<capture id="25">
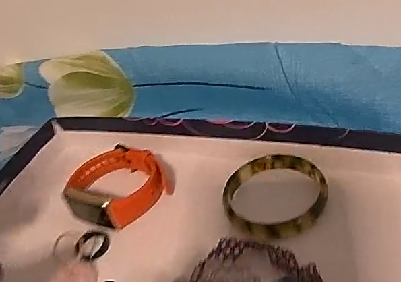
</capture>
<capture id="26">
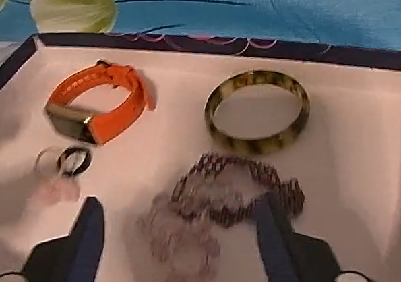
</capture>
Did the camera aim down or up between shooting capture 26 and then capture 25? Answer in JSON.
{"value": "up"}

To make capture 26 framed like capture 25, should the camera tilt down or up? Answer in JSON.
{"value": "up"}

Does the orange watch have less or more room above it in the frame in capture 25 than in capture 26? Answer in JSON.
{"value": "more"}

